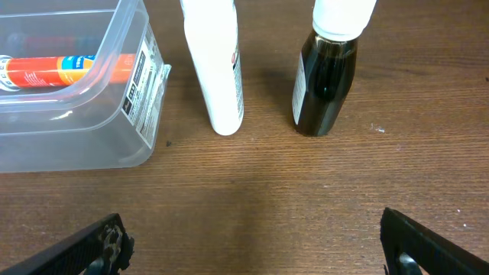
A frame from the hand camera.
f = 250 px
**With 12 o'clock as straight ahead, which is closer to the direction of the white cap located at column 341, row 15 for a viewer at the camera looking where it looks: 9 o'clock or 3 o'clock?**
3 o'clock

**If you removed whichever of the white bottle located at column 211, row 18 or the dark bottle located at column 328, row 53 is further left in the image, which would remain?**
The dark bottle

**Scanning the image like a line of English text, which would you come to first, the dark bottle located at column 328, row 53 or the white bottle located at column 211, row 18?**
The white bottle

